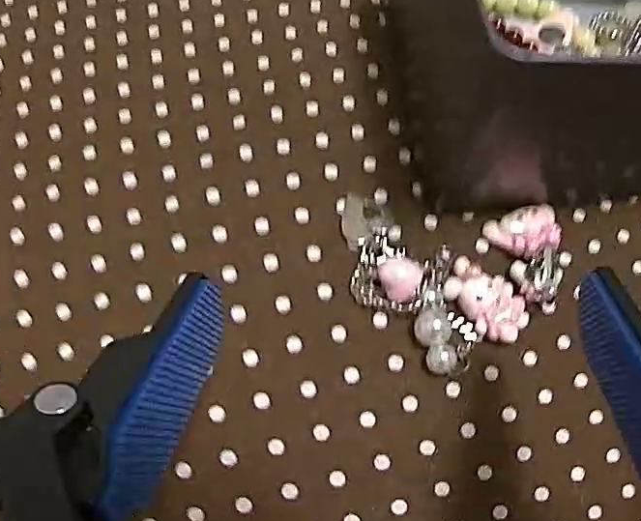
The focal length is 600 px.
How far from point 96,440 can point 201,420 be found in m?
0.067

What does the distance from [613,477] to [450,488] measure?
0.045 meters

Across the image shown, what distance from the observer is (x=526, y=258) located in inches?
6.47

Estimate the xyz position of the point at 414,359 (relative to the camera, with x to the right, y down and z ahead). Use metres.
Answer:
(0.024, 0.026, 0.153)

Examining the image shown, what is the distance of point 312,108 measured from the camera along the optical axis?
0.185 meters

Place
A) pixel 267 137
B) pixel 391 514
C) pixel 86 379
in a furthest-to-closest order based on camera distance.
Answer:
pixel 267 137 > pixel 391 514 > pixel 86 379

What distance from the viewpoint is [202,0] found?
0.653 ft

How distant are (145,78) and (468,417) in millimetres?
141

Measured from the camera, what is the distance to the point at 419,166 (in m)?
0.177

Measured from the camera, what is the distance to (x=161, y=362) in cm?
9.4

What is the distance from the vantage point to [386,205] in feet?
0.560

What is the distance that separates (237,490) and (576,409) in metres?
0.090

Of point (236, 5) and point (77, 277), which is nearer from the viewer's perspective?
point (77, 277)

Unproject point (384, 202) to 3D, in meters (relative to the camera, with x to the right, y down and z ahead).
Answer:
(0.018, -0.017, 0.172)

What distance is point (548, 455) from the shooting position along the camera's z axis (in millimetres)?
143

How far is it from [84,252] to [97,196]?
0.018m

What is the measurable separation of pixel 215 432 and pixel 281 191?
70 millimetres

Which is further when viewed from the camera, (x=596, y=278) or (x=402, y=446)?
(x=402, y=446)

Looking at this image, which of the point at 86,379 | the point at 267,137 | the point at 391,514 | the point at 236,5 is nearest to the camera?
the point at 86,379

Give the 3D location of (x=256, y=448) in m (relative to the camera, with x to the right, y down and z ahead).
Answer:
(-0.016, 0.046, 0.141)

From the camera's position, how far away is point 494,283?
0.158m

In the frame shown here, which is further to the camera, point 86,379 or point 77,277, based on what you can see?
point 77,277

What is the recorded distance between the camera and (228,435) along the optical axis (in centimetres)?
14.1
